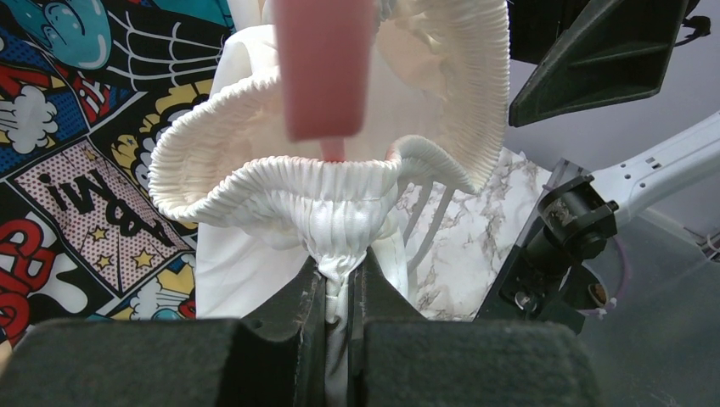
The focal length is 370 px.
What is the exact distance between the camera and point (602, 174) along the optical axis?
454 millimetres

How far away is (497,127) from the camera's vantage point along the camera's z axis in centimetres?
14.4

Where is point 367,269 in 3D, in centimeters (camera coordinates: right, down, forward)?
(0.1, 1.9, 11.2)

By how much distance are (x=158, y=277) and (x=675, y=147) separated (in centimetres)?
58.3

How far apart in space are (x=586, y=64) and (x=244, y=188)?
0.561 ft

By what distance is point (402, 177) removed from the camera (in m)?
0.121

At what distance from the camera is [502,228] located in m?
0.599

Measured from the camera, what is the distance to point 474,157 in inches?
6.00

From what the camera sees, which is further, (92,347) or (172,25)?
(172,25)

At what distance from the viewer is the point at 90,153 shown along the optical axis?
12.75 inches

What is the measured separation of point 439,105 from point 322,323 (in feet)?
0.343

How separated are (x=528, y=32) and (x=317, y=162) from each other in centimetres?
22.0

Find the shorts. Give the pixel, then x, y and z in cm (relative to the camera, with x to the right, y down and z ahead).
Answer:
(340, 212), at (-0.7, 0.1, 10.6)

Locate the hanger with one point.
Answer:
[323, 68]

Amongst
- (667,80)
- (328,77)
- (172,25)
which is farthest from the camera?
(667,80)

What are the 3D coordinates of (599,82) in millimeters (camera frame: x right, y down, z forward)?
(122, -65, 187)

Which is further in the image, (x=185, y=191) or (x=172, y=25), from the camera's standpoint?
(x=172, y=25)

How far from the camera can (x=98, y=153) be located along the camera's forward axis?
0.316m

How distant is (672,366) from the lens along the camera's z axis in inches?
19.02
